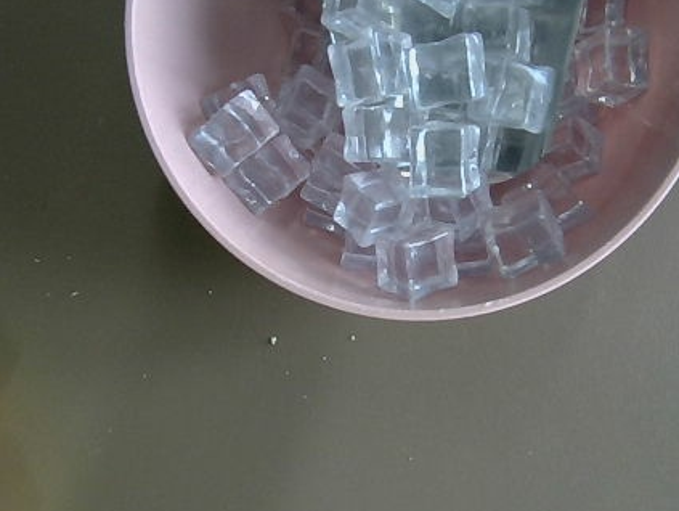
The range offset of the spot at pixel (317,381) beyond the pink ice bowl at (422,102) is 0.090 m.
The range offset of the spot at pixel (40,84) beyond the spot at pixel (418,121) is 0.105 m.
The range offset of the spot at pixel (130,335) beyond the spot at pixel (633,206) is 0.109 m.
The range offset of the spot at pixel (44,79) beyond the spot at pixel (471,84) is 0.114 m.
Measured point to point, the spot at pixel (317,381) and the pink ice bowl at (422,102) are 0.150 m apart.
The vector from the spot at pixel (633,206) to the spot at pixel (40,84) has a length of 0.277 m.
